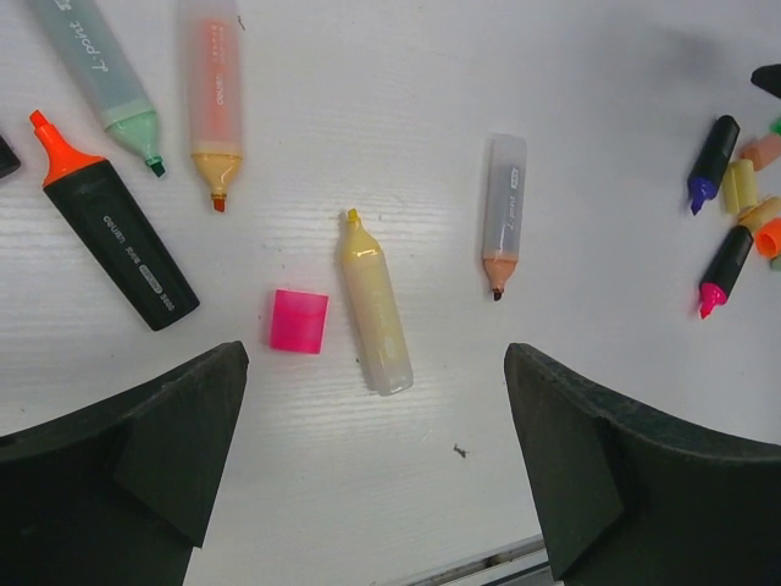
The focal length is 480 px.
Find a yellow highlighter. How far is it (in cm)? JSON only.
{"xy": [386, 357], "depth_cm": 26.0}
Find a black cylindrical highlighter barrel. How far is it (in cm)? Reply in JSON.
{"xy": [93, 198], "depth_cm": 19.5}
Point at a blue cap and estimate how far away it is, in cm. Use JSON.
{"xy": [703, 189], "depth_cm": 38.0}
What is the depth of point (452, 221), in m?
0.29
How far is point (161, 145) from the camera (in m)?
0.22
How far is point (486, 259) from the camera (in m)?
0.29
